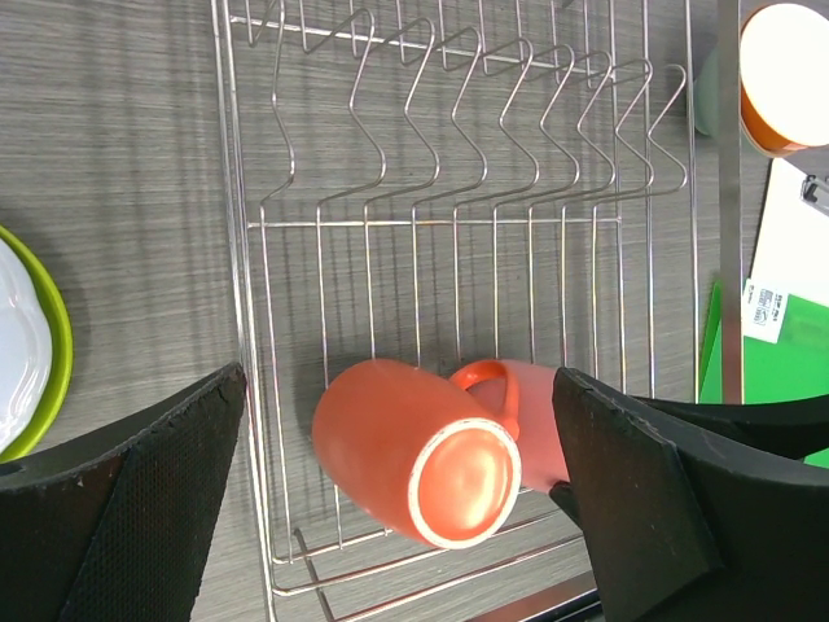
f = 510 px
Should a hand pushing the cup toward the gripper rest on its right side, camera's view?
yes
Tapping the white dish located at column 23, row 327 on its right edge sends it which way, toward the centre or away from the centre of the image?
away from the centre
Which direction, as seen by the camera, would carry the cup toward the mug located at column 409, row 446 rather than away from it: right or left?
left
